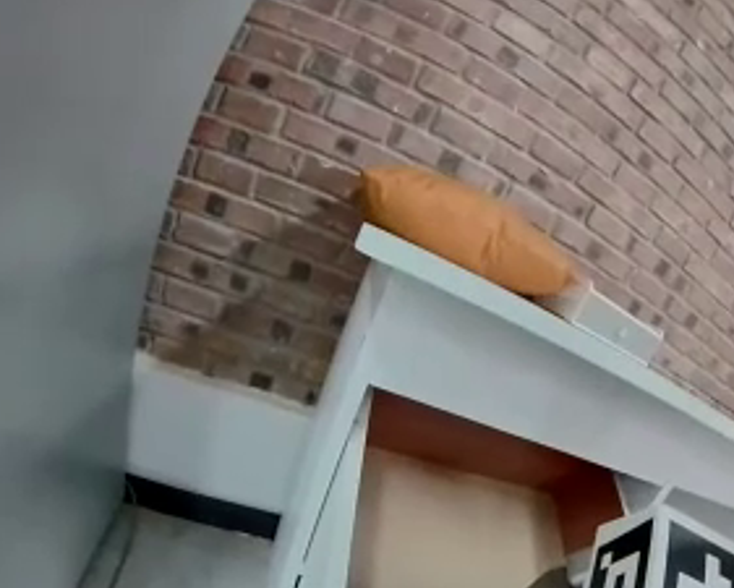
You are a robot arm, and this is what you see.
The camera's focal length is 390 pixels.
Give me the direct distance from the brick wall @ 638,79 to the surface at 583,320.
572 mm.
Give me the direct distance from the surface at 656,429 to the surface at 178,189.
835 mm.
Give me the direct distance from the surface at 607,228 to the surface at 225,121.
785 mm.
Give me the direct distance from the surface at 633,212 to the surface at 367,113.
598 mm.
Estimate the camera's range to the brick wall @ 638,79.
741 mm.
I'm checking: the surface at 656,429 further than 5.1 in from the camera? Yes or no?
Yes.
